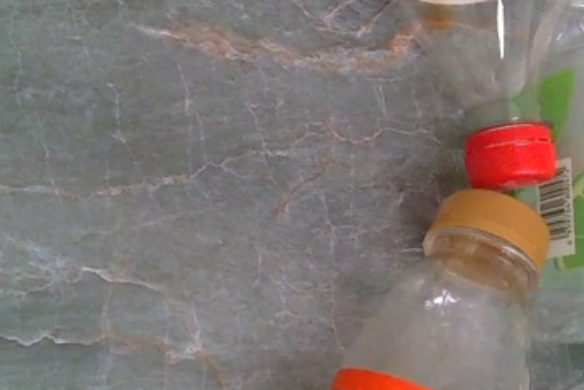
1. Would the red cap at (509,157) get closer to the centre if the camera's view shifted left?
No
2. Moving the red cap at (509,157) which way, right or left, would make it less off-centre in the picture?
Left
